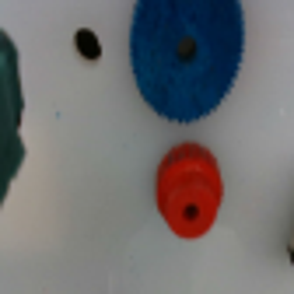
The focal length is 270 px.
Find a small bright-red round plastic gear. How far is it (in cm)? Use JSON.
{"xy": [194, 187], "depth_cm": 28.6}
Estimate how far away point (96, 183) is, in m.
0.363
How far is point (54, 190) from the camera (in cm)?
37.4
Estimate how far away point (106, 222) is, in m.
0.385
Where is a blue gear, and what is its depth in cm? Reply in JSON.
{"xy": [180, 89], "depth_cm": 28.0}
